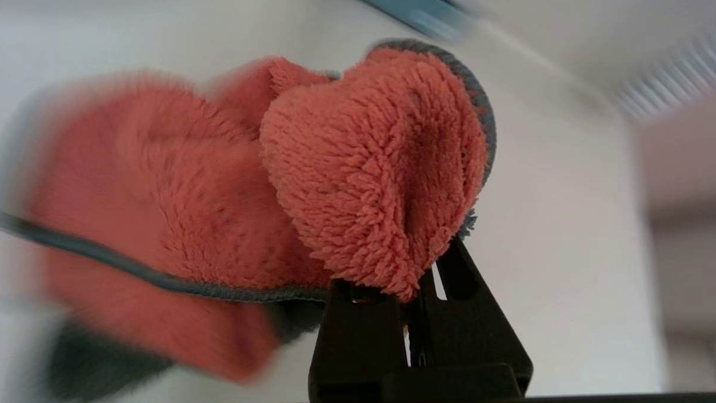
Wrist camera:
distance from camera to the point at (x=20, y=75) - 0.190m.
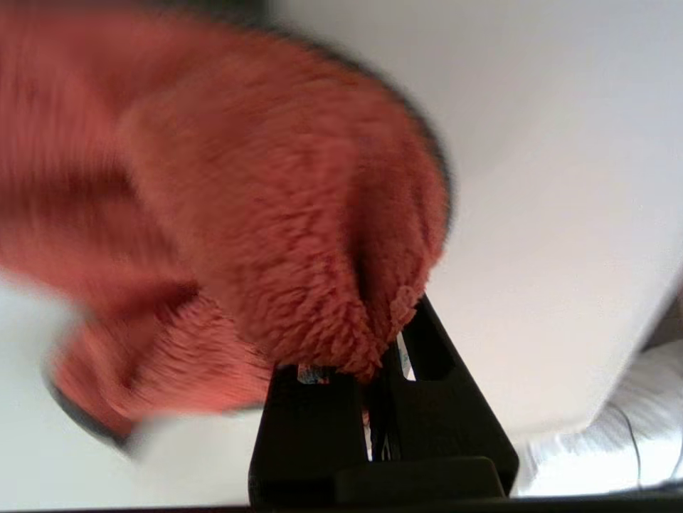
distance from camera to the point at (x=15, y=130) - 0.105m.
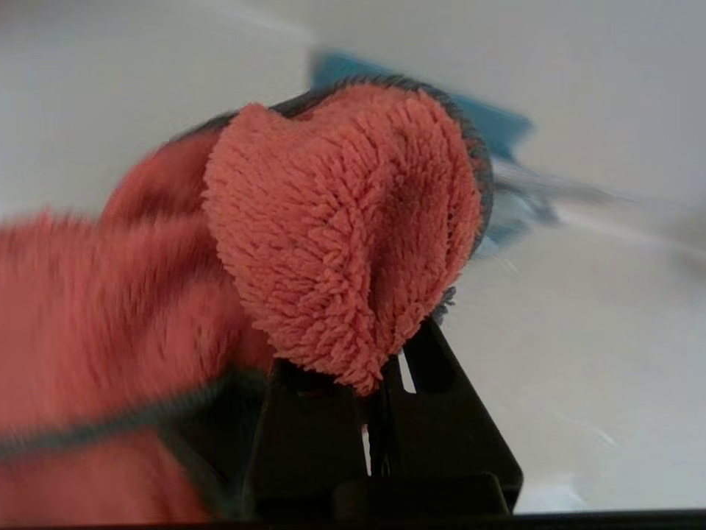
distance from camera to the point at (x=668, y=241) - 0.291m.
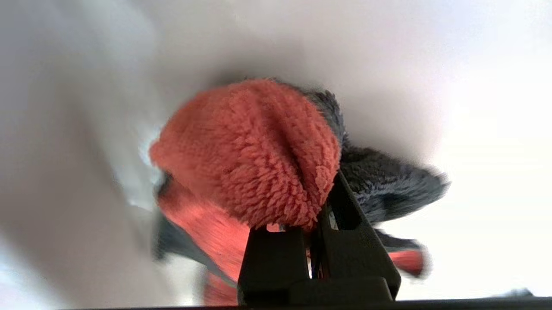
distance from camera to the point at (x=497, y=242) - 0.251m.
